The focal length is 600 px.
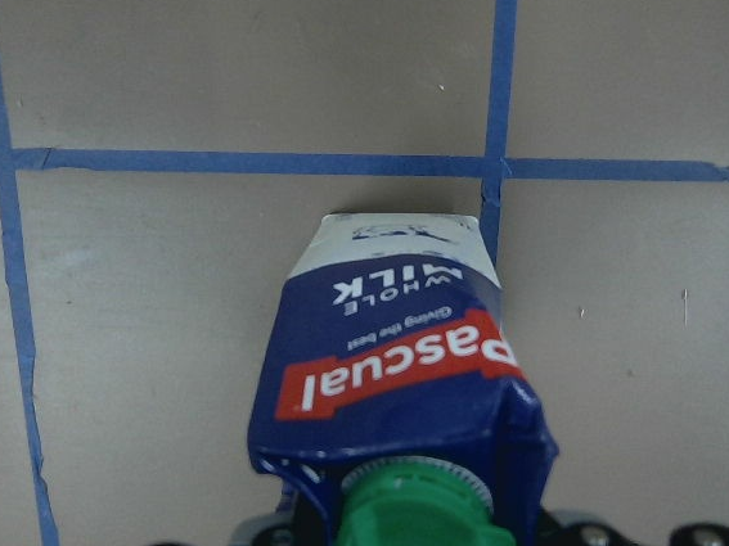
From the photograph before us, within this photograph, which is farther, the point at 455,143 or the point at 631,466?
the point at 631,466

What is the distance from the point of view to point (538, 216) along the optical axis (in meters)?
0.299

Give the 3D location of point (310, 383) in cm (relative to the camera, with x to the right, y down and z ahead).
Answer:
(-1.3, 2.6, 14.1)

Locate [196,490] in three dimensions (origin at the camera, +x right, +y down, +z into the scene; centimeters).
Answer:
(-9.5, 12.2, 33.6)

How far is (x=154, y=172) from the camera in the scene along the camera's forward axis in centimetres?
28.8

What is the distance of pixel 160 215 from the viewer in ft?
0.962

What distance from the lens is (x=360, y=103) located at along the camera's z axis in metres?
0.282

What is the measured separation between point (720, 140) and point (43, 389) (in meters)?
0.368

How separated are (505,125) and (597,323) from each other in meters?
0.115

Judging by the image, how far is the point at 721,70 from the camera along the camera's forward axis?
28.2cm

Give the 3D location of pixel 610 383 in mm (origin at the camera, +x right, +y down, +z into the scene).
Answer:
(132, 60, 325)

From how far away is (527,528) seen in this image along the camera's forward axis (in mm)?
119

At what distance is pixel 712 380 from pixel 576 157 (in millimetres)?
147

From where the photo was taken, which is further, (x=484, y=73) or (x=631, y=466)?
(x=631, y=466)

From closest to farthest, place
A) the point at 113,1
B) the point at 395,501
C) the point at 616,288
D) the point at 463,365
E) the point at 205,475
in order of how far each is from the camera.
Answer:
1. the point at 395,501
2. the point at 463,365
3. the point at 113,1
4. the point at 616,288
5. the point at 205,475

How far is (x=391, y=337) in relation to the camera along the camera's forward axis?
0.153 metres

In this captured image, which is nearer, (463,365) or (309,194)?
(463,365)

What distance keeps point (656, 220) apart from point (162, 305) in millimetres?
253

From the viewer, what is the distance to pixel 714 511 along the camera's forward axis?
349 mm

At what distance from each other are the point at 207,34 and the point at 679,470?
0.341m

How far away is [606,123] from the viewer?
0.288 m

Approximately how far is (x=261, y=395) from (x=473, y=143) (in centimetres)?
19.1

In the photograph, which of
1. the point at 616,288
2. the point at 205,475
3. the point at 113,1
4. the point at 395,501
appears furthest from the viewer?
the point at 205,475
